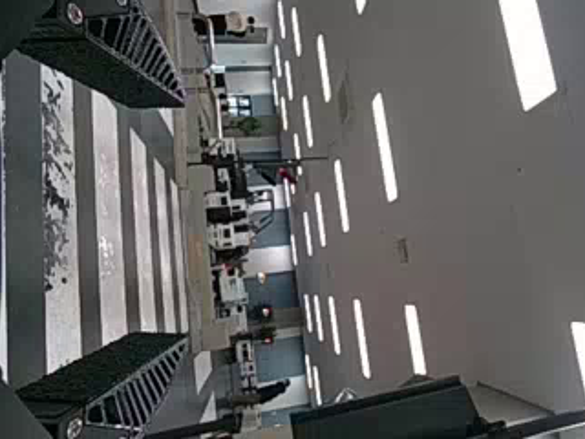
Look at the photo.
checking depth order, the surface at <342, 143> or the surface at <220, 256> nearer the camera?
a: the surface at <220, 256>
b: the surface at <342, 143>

b

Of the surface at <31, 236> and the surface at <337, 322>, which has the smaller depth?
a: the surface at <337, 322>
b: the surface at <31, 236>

b

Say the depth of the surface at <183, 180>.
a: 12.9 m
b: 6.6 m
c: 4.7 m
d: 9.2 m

b

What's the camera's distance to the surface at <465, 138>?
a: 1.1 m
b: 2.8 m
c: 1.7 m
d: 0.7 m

b

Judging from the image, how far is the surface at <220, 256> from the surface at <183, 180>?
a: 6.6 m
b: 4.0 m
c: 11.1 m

b

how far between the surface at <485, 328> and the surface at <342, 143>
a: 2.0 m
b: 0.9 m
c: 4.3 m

c

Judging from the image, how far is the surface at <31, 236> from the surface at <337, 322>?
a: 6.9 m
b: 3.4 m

a

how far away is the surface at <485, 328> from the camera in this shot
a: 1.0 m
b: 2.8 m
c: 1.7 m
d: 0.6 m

b

